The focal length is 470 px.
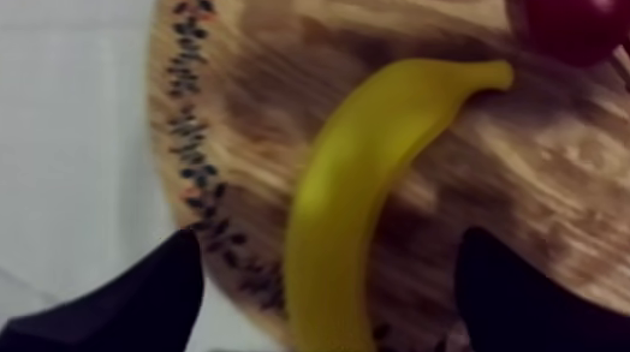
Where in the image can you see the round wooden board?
(557, 172)

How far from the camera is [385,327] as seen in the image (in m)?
0.19

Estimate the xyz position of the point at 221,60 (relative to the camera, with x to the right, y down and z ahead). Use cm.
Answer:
(-4.2, -5.2, 20.3)

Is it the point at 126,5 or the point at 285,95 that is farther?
the point at 126,5

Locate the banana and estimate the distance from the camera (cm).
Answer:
(375, 185), 15.9 cm

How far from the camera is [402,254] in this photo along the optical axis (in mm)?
188

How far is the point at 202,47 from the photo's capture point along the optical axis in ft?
0.67

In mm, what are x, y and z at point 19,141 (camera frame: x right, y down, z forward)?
(-190, -20, 257)

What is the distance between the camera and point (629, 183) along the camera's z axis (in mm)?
159

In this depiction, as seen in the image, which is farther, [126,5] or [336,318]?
[126,5]

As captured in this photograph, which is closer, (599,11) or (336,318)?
(599,11)

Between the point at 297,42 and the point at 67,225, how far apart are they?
0.17m

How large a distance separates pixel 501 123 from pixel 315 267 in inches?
3.62

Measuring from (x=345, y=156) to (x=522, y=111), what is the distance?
0.08 metres

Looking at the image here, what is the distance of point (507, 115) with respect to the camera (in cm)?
17.4

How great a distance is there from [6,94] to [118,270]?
5.75 inches

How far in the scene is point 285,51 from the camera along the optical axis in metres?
0.20

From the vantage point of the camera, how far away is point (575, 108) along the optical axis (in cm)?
16.5

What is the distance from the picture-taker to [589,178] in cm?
16.4
